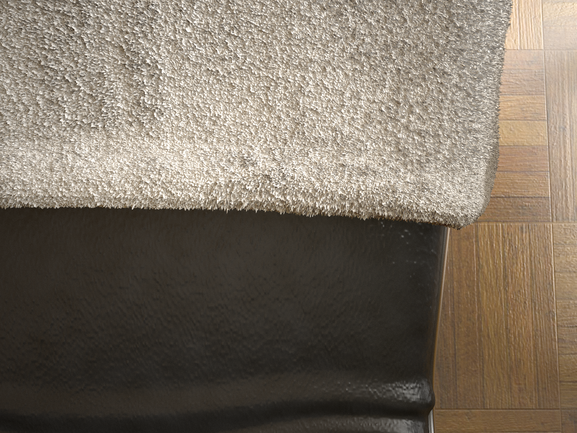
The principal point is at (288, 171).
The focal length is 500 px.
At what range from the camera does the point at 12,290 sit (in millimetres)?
359

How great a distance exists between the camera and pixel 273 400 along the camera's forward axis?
38cm

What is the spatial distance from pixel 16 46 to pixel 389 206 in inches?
9.5

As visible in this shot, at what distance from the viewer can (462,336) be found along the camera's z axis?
2.33 ft

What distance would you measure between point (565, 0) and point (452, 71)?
597 mm

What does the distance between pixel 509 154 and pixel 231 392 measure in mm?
546

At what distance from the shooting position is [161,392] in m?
0.38

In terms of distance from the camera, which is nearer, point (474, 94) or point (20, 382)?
point (474, 94)

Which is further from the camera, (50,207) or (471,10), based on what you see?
(50,207)

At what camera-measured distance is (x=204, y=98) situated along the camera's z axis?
0.98ft

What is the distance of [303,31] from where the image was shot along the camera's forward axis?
29 cm

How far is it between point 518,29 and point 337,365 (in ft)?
1.98

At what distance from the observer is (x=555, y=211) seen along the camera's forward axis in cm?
73

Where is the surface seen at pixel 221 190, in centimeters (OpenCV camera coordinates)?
(-4, 1, 31)

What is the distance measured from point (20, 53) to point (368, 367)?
1.06 feet

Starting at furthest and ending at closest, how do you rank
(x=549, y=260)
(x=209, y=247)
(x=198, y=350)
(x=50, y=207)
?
(x=549, y=260) > (x=198, y=350) > (x=209, y=247) > (x=50, y=207)

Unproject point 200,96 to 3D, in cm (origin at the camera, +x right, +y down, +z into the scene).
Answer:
(-5, -5, 30)

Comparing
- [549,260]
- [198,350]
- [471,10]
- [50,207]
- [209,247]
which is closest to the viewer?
[471,10]

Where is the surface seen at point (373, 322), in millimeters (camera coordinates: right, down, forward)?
(63, 111, 367)

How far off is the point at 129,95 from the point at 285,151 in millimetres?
100

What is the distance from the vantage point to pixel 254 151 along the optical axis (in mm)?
303

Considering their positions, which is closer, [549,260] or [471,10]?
[471,10]

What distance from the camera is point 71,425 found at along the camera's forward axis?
1.28 ft
